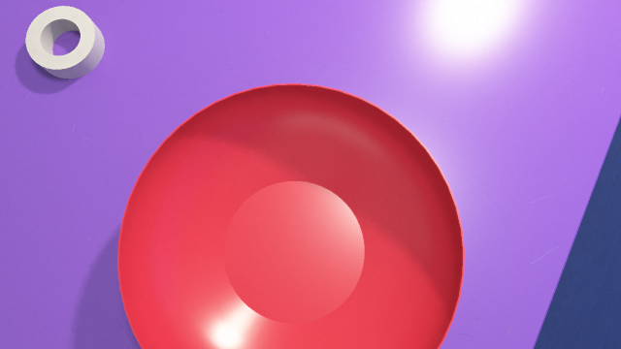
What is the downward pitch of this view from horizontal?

~79 deg

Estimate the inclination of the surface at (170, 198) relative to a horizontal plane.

~45 deg

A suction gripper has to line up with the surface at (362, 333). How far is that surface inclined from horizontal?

~31 deg

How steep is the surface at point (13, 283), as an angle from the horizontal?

~0 deg

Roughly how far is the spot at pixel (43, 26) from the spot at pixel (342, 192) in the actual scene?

~11in

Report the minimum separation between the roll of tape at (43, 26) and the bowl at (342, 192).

~5in

